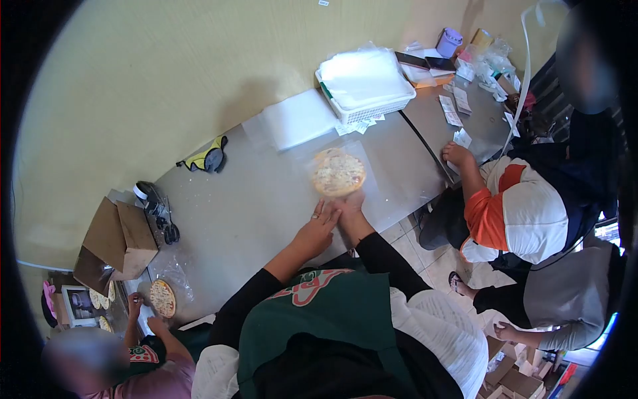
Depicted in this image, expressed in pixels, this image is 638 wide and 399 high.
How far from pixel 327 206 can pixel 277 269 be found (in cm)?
18.8

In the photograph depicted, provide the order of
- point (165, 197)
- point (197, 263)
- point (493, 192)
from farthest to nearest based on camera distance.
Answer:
point (165, 197)
point (197, 263)
point (493, 192)

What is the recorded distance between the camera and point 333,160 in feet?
1.919

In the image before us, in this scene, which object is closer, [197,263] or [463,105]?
[197,263]

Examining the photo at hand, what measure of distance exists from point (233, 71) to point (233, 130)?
254 millimetres

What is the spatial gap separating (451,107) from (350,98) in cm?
51.6

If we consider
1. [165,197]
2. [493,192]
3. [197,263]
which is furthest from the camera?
[165,197]

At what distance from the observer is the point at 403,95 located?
23.81 inches

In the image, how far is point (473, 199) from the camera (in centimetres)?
46.5

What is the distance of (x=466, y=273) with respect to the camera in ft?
4.080

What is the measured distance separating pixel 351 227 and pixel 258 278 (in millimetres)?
237

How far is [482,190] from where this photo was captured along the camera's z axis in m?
0.457

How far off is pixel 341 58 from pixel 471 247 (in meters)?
0.842

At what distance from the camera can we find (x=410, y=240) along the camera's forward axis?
1306mm

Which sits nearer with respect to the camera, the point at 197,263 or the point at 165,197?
the point at 197,263

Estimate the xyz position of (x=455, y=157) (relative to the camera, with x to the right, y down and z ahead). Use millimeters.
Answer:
(454, -151, 578)

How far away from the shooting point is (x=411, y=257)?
1295 mm

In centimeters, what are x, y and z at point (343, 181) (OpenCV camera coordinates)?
(5.4, -5.2, 53.0)

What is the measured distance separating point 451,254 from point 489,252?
0.850 meters

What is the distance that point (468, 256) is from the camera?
63.5cm

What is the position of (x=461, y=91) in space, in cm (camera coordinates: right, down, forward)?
(70.2, -55.4, 73.9)

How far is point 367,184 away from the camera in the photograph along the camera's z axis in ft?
1.991
